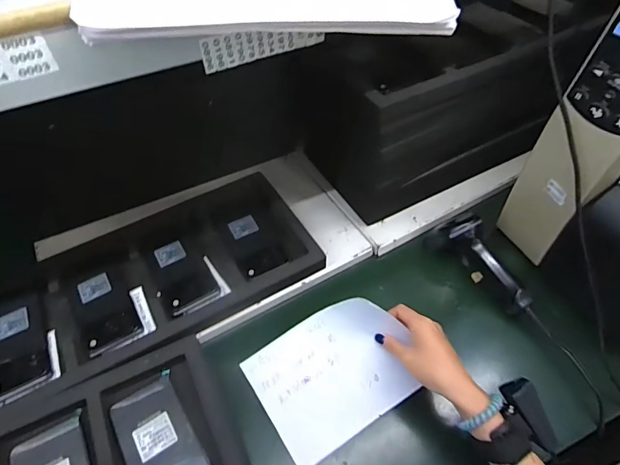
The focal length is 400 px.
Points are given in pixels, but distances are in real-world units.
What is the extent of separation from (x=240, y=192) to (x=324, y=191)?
14.9 cm

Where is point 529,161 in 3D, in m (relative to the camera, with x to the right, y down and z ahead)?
(0.293, -0.094, 0.542)

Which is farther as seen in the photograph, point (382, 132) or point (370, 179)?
point (370, 179)

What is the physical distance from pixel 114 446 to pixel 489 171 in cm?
71.0

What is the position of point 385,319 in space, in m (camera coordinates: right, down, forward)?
(0.095, 0.111, 0.505)

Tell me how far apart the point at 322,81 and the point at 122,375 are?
1.836 feet

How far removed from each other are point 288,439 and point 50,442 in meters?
0.266

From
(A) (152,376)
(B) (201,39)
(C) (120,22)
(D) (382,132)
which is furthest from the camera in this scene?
(D) (382,132)

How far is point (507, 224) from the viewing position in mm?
633

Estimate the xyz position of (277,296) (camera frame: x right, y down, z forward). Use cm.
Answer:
(-4.7, 9.3, 57.1)

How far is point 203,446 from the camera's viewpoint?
0.423 m

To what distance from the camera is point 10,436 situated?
425 millimetres

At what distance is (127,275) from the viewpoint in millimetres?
580

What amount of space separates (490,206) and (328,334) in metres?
0.378

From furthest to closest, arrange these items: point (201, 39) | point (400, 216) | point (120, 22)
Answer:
point (400, 216) > point (201, 39) > point (120, 22)

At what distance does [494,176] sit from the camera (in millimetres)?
724

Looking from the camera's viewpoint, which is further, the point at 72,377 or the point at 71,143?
the point at 71,143

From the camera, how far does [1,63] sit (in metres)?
0.293

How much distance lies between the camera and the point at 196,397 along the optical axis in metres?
0.453

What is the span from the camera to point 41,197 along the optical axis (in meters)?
0.709

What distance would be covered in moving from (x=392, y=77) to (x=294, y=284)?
1.047 ft

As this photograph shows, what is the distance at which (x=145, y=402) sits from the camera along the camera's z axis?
1.476 ft
